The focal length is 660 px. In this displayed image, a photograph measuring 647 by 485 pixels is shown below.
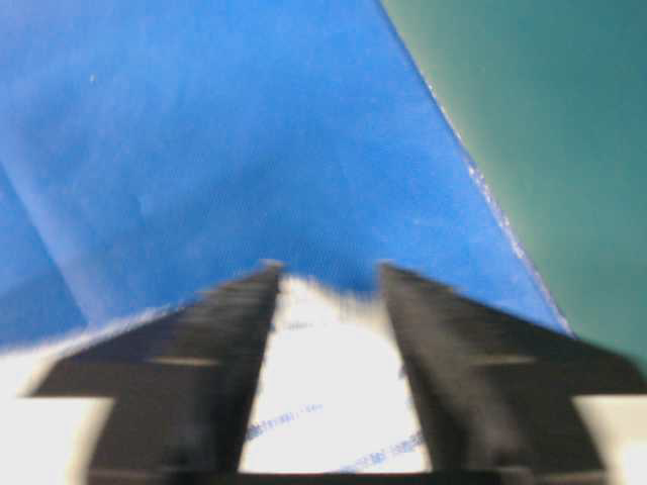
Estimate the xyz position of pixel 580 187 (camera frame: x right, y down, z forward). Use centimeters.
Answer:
(11.7, -2.9, 29.4)

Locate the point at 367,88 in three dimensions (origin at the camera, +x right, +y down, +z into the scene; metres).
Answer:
(0.021, -0.072, 0.291)

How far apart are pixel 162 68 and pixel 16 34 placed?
61 millimetres

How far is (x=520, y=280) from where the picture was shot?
0.928 feet

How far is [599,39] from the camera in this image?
12.21 inches

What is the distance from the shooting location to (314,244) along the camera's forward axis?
0.274 metres

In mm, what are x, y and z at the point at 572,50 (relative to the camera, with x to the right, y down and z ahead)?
(118, -95, 307)

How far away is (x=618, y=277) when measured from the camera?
0.946 feet

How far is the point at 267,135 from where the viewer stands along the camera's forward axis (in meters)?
0.281

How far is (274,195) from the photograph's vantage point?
0.276 m

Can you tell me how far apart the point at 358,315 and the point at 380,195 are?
53mm

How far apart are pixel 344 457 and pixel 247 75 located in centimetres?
16.5

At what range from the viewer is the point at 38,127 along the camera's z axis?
0.268m

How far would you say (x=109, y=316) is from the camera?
0.845 feet

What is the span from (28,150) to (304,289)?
0.410 feet

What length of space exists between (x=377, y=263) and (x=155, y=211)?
9.4 centimetres

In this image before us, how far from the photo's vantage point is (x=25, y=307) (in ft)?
0.832

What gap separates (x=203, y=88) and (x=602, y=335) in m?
0.201
